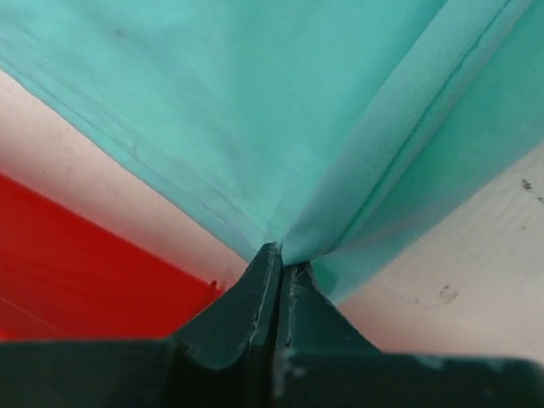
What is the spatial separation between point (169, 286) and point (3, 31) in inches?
4.74

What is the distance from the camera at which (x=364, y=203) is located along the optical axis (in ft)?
0.466

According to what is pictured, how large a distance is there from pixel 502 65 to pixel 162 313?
0.512 feet

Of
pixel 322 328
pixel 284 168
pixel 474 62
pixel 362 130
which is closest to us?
pixel 322 328

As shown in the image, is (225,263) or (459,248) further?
(225,263)

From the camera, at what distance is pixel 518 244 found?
15.5 centimetres

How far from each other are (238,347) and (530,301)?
13.2cm

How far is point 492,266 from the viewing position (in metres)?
0.162

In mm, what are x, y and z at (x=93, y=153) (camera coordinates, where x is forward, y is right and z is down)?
(208, -76, -21)

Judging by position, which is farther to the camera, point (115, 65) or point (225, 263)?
point (225, 263)

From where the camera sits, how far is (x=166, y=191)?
0.198m

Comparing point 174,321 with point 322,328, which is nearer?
point 322,328

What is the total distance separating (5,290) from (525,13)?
19.5 centimetres

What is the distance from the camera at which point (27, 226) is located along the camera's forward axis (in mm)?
216

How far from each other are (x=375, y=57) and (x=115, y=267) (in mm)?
145

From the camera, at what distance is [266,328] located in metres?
0.084

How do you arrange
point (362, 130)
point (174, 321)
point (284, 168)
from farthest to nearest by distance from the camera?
point (174, 321), point (284, 168), point (362, 130)

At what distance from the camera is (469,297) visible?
173 mm

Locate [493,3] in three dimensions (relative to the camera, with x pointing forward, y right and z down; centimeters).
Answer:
(11.1, 5.4, -4.9)

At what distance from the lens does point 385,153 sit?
0.134 m

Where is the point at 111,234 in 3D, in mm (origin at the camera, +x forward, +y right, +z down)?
(229, -75, 15)

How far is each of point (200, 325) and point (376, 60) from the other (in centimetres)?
8.8

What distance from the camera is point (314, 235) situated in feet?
0.468
